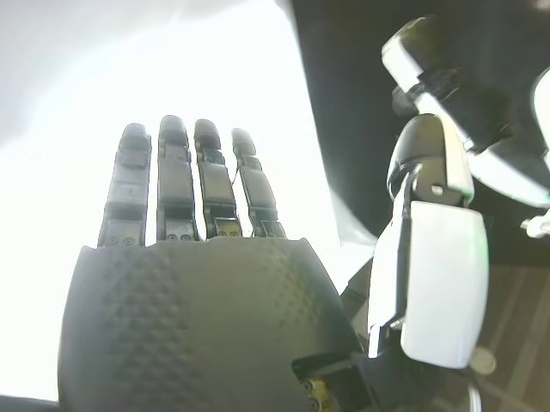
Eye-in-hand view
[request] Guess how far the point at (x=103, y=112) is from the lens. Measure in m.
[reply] 0.302 meters
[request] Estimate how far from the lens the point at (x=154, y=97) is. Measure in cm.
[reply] 32.4 centimeters
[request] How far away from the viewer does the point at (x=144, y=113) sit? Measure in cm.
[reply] 32.2 centimeters
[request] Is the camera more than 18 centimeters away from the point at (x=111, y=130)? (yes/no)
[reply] Yes
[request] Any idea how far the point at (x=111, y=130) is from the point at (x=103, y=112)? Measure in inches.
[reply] 0.8 inches
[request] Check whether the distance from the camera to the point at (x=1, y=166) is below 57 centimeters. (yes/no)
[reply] Yes
